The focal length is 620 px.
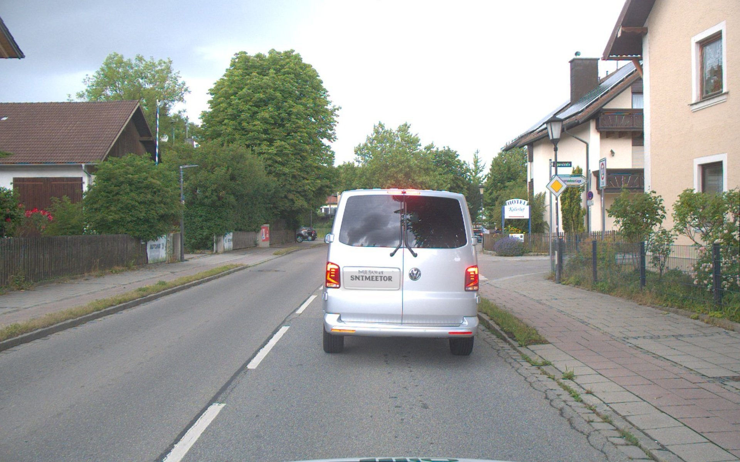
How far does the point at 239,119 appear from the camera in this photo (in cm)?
4521

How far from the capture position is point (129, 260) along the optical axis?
20.1m

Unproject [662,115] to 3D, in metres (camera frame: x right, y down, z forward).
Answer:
(7.62, -2.84, 16.54)

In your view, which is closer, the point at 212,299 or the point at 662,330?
the point at 662,330

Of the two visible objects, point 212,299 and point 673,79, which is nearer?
point 212,299

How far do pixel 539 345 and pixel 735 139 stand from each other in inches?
336

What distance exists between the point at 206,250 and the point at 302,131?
1532 cm

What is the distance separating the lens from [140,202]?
2045 cm

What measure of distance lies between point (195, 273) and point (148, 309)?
25.8 ft

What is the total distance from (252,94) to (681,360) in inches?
1637

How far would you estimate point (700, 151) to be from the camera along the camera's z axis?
14.9 meters

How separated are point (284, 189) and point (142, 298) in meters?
32.4

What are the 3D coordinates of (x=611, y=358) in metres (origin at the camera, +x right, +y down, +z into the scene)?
(2.74, 1.46, 7.24)

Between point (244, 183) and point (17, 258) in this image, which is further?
point (244, 183)

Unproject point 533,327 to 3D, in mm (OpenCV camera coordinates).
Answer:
(2299, 1396, 9106)

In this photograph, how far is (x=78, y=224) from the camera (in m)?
20.5

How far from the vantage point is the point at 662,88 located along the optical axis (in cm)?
1652

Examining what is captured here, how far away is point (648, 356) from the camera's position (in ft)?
24.0

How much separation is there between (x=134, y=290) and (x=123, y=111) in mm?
28532

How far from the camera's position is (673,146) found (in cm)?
1603

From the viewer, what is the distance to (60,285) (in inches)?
591

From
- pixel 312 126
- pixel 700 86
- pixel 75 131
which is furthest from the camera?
pixel 312 126

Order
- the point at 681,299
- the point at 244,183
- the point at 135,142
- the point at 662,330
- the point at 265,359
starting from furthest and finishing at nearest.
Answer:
the point at 135,142, the point at 244,183, the point at 681,299, the point at 662,330, the point at 265,359
